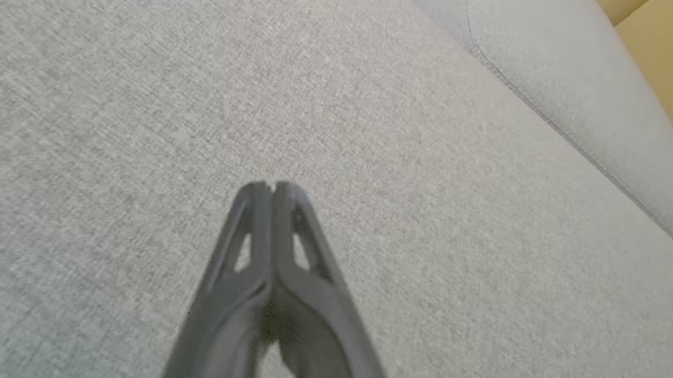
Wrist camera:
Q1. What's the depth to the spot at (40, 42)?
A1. It's roughly 15.4 centimeters from the lens.

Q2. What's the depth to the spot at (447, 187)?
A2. It's roughly 25.6 centimeters from the lens.

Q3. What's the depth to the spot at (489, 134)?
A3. It's roughly 32.6 centimeters from the lens.

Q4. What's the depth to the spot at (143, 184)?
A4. It's roughly 15.4 centimeters from the lens.

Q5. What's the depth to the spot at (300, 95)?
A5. It's roughly 22.2 centimeters from the lens.

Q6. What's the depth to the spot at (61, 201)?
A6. It's roughly 13.5 centimeters from the lens.

